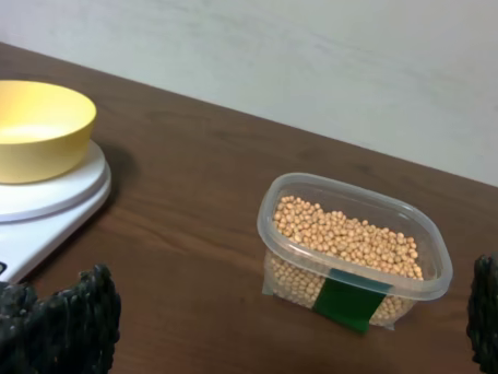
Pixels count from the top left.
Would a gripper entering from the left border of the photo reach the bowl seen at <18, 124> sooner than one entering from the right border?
yes
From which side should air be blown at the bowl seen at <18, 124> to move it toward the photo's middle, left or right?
left
